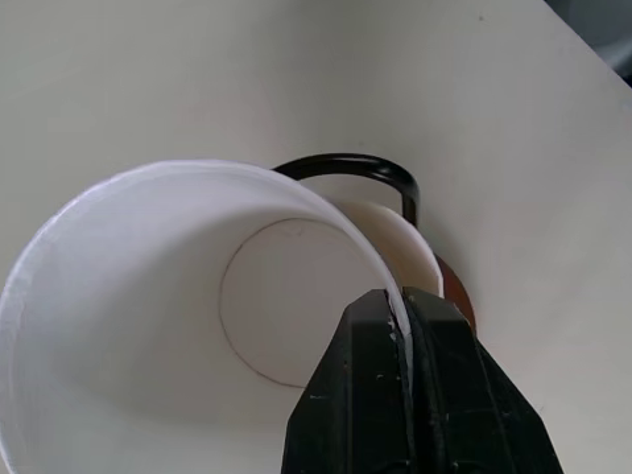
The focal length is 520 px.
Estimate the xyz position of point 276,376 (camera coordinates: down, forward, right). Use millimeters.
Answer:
(41, 152, -12)

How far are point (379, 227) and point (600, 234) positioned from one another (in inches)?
6.15

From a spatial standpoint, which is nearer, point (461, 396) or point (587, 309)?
point (461, 396)

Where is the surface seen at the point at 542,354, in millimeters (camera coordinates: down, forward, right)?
(53, 226, 102)

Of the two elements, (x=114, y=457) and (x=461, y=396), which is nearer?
(x=461, y=396)

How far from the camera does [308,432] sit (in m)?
0.06

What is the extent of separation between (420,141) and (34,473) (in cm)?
22.2

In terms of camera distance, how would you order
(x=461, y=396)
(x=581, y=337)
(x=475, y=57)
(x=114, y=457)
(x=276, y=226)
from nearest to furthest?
(x=461, y=396) → (x=114, y=457) → (x=276, y=226) → (x=581, y=337) → (x=475, y=57)

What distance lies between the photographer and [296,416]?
0.212 ft

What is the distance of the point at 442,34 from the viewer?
27.8cm

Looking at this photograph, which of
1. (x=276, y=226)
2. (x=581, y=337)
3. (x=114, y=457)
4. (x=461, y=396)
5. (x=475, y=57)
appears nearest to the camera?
(x=461, y=396)

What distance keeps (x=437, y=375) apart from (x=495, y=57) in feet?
0.80

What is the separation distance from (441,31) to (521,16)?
0.140 ft

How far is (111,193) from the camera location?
3.46 inches

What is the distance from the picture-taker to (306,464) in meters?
0.06

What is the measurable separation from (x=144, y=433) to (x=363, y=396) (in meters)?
0.07

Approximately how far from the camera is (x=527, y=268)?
0.780 ft

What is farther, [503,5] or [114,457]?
[503,5]

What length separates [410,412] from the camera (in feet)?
0.21

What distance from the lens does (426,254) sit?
0.14m

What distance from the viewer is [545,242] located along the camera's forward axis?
0.786ft

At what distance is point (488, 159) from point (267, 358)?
0.529 feet

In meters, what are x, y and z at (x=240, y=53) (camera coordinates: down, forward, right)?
(-0.101, 0.295, -0.041)
